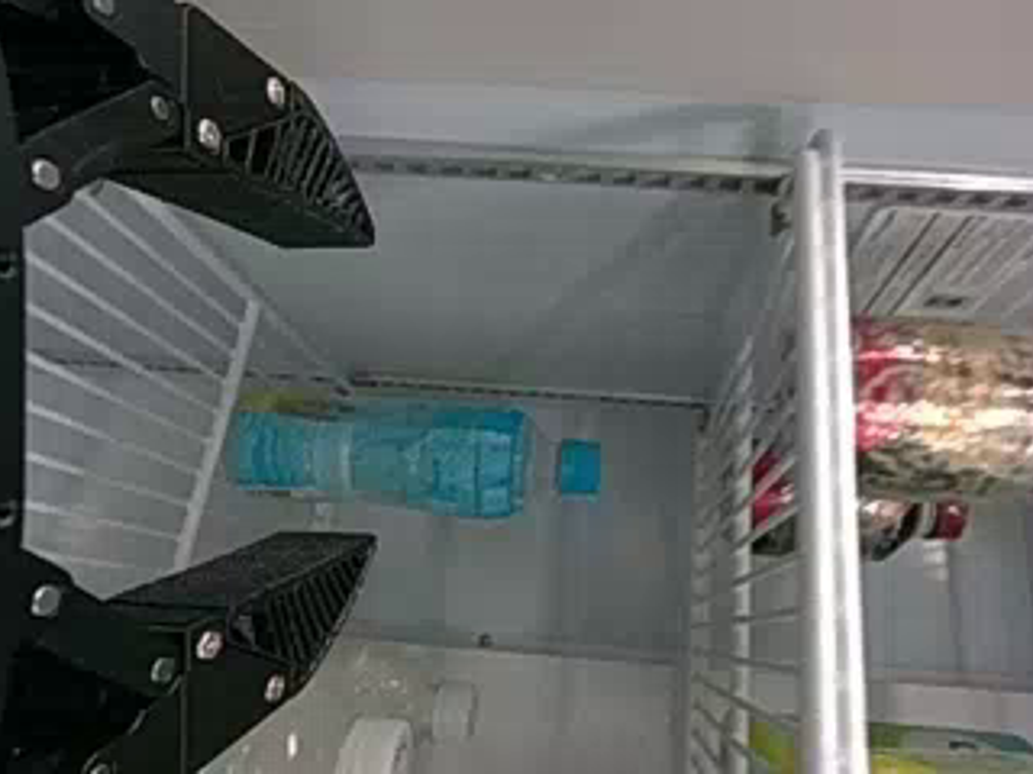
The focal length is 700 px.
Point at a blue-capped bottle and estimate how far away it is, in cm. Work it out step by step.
Position in the image: (424, 456)
Edge pixels: (231, 442), (598, 471)
Size in the image = √((598 - 231)² + (471 - 442)²) = 368 px
Physical size ≈ 19.9 cm
Depth = focal length · physical size / size in the image = 700 · 19.9 / 368 = 37.9 cm
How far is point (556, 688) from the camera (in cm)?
49.3
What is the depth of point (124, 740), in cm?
9.7
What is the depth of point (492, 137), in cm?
26.7
